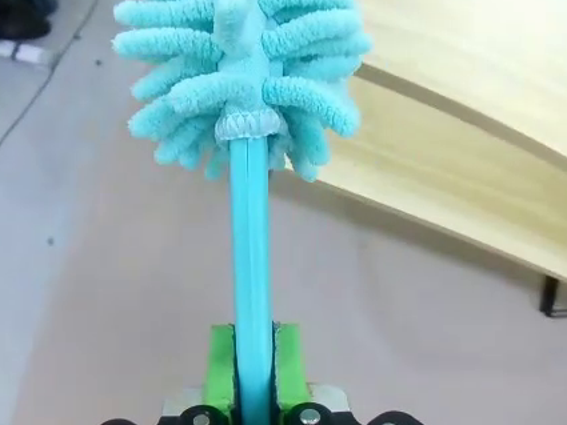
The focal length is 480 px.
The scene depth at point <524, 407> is 54 cm.
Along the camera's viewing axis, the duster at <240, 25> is 11 cm out.
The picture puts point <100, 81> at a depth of 145 cm.
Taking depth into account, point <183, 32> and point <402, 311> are 49 cm apart.
